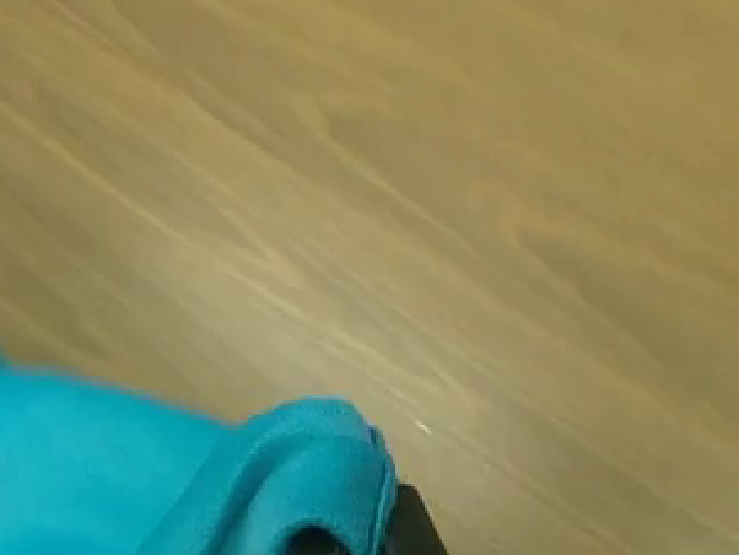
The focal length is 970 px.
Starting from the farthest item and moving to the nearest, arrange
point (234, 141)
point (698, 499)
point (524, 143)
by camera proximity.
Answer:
point (234, 141) > point (524, 143) > point (698, 499)

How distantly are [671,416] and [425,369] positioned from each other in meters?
0.10

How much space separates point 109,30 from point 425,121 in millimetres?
174

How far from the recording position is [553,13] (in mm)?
435

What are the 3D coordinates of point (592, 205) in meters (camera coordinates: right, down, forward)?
(0.093, -0.029, 0.400)

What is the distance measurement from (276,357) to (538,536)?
134 millimetres

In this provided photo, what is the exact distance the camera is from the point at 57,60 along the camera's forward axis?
0.50m

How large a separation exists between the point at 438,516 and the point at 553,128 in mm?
171

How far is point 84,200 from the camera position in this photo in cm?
46.7

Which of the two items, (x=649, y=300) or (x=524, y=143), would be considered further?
(x=524, y=143)

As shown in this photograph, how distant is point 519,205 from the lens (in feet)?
1.34

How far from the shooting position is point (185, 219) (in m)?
0.45

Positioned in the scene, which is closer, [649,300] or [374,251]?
[649,300]

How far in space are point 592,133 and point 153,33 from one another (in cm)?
22.2

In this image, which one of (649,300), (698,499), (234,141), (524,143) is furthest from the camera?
(234,141)

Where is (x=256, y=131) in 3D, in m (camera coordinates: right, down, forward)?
(-0.051, -0.066, 0.455)

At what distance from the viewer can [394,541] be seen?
0.12 m

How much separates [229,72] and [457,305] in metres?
0.16

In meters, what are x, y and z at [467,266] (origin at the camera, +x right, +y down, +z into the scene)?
(0.041, -0.004, 0.405)

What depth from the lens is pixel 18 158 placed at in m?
0.49

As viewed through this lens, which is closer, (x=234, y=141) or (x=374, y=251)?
(x=374, y=251)

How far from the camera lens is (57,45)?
50.2 centimetres

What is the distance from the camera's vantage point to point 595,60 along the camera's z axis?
0.42 meters
